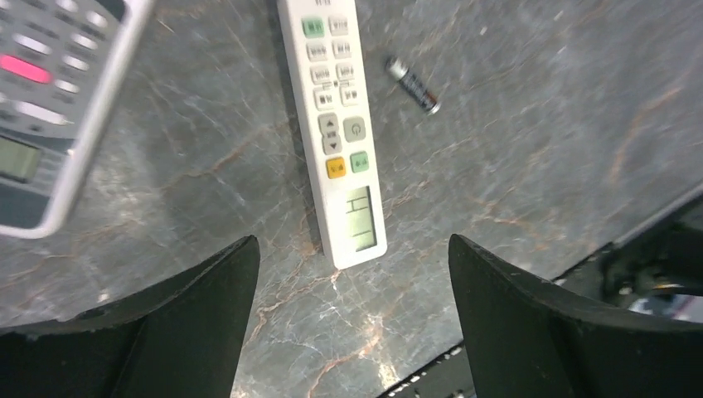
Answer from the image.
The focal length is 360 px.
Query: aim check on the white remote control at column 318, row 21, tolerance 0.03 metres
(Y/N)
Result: N
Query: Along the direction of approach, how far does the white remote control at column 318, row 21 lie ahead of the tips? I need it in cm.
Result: 9.4
